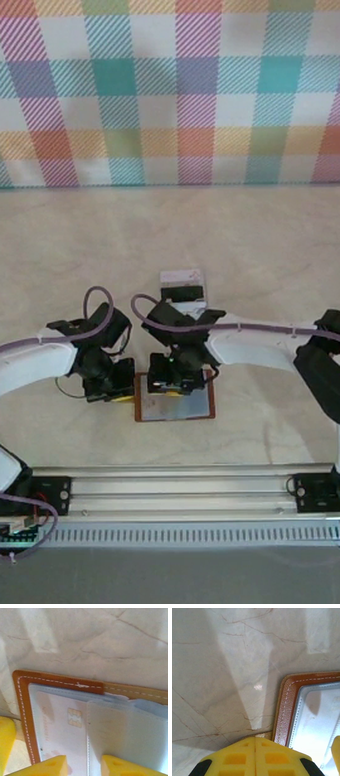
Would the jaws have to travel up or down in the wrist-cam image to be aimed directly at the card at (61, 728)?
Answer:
up
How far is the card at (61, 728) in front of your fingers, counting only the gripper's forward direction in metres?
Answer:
around 0.012 m
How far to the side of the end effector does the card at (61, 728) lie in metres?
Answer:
left 0.014 m
